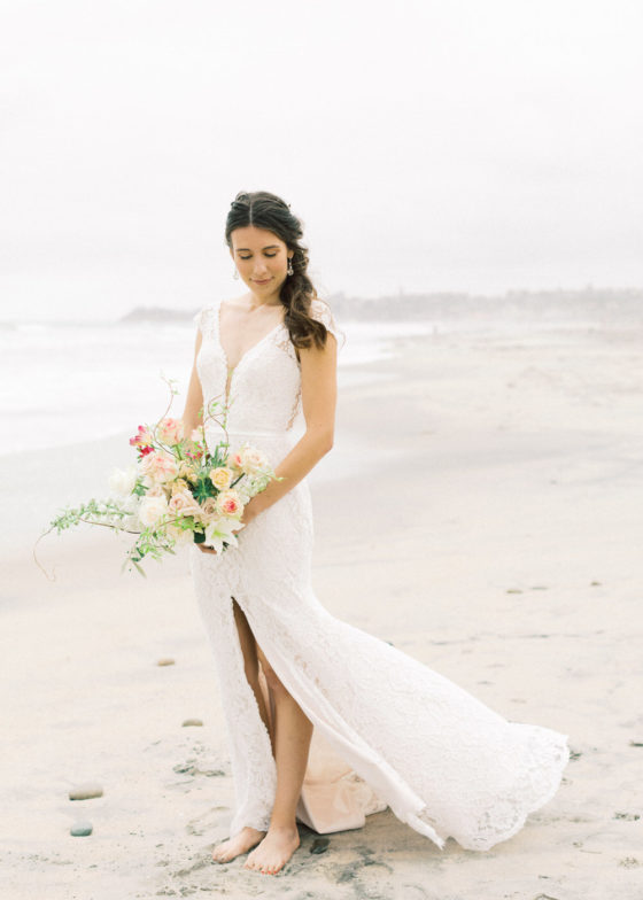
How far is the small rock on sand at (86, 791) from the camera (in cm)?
384.0
